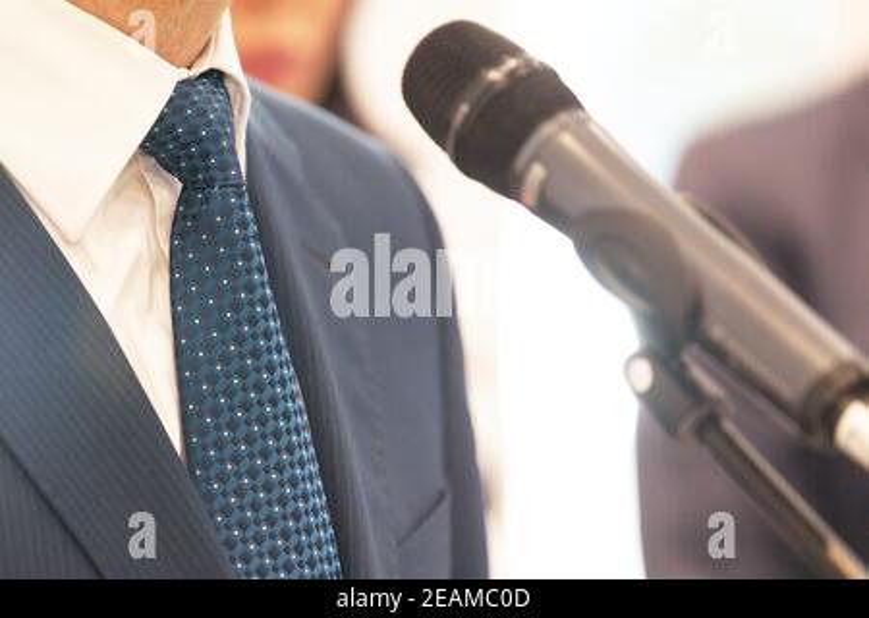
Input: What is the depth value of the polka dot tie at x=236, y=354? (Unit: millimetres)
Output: 1133 mm
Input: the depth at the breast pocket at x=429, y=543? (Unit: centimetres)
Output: 126.1 cm
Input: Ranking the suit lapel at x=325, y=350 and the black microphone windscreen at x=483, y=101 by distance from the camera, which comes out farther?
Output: the suit lapel
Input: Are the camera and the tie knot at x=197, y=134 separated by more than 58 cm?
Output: yes
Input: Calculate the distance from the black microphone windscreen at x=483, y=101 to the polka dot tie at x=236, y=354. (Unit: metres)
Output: 0.213 m
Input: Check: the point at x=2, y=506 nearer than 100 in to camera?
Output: yes
